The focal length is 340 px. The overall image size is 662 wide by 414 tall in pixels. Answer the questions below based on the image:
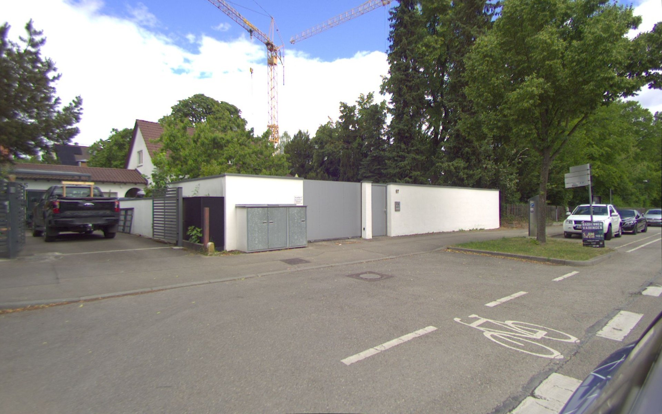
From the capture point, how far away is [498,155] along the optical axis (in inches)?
969

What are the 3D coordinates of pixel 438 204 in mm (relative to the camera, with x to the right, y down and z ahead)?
(5482, 52, 16766)

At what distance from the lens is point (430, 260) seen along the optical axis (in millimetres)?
9208

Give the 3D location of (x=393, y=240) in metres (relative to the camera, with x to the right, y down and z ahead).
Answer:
(2.52, 1.34, 12.77)

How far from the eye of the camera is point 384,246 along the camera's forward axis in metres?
11.4

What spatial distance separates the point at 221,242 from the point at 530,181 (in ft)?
67.0

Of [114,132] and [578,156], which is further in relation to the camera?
[114,132]

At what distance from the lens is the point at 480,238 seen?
13.0m

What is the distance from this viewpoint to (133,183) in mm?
26302

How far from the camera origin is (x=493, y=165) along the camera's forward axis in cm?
2164

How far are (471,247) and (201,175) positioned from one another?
9.80 meters

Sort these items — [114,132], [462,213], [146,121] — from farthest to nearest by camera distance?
[114,132] → [146,121] → [462,213]

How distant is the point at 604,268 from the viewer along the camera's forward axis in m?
8.15

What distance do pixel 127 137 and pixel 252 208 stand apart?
31.2 metres

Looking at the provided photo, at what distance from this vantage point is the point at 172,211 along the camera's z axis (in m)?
10.1

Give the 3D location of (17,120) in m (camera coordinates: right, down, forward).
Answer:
(-7.35, -1.87, 8.14)

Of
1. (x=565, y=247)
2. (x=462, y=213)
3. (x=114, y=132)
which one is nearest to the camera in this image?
(x=565, y=247)

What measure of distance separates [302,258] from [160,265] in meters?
3.30

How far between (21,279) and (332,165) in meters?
26.5

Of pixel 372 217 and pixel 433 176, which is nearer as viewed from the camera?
pixel 372 217

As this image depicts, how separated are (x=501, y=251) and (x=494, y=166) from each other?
1535cm

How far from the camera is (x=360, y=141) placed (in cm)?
3033

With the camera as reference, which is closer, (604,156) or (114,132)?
(604,156)
